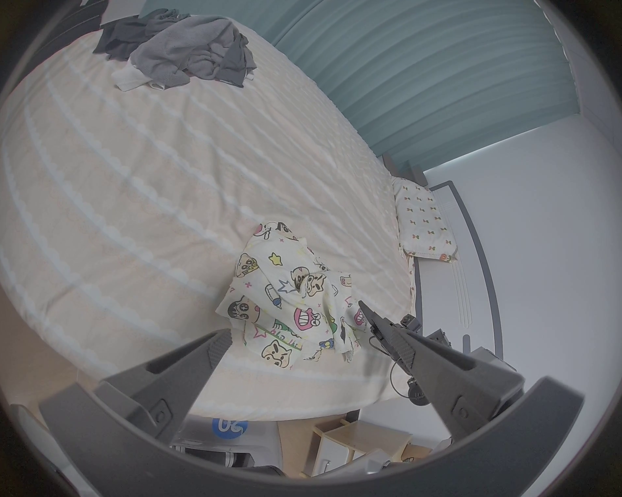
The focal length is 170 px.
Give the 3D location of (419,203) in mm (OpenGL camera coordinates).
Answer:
(747, 311, -1023)

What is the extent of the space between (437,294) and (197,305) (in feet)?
3.693

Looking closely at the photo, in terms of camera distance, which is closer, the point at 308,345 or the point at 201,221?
the point at 201,221

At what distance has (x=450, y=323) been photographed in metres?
0.705

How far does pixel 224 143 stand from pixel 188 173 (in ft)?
0.366

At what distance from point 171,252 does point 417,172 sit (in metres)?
1.804

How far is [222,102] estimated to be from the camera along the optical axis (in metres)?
0.302

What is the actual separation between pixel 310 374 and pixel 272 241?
268 mm

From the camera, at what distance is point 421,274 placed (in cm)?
97.4

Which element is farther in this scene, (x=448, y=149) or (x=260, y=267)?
(x=448, y=149)

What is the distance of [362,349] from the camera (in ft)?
1.365

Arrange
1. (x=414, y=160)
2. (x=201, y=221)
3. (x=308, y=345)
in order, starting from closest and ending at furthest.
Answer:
(x=201, y=221), (x=308, y=345), (x=414, y=160)

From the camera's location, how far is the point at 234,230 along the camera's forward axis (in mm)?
263

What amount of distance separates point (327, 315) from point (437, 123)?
5.651 feet

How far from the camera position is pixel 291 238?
0.297 m

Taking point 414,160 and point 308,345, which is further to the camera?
point 414,160

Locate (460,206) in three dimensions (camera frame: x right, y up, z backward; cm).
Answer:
(108.6, 30.3, -96.4)

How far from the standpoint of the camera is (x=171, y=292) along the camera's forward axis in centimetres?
17.7

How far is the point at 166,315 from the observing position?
0.165 meters

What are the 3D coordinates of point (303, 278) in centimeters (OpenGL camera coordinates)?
(-1.3, -5.0, -27.8)

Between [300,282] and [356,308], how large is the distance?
0.565 ft

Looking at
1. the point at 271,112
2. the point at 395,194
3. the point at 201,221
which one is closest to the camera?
the point at 201,221

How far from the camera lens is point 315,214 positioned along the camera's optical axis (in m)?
0.421
